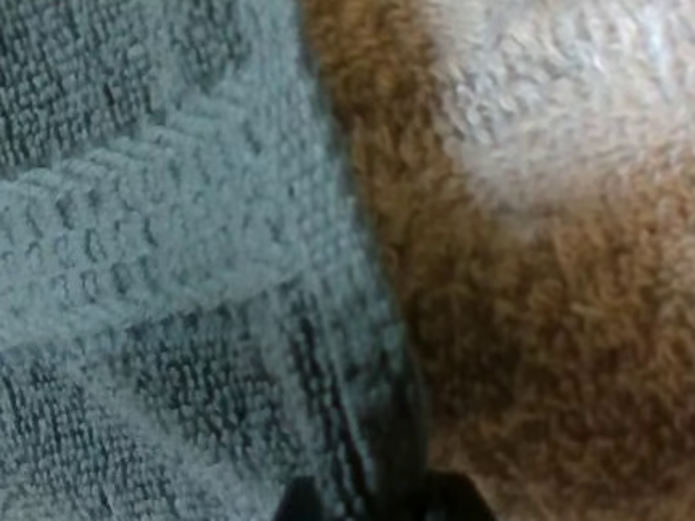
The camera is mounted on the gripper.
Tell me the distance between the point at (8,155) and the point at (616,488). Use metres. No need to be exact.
Measured point to point, the point at (8,155) and the point at (616,488) are 0.10 metres apart.
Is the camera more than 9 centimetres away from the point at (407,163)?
yes
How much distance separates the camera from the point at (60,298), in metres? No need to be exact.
The point at (60,298) has a depth from the camera of 0.15 metres.
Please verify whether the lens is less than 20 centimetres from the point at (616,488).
yes
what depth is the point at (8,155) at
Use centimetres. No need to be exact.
The point at (8,155) appears at a camera distance of 15 centimetres.
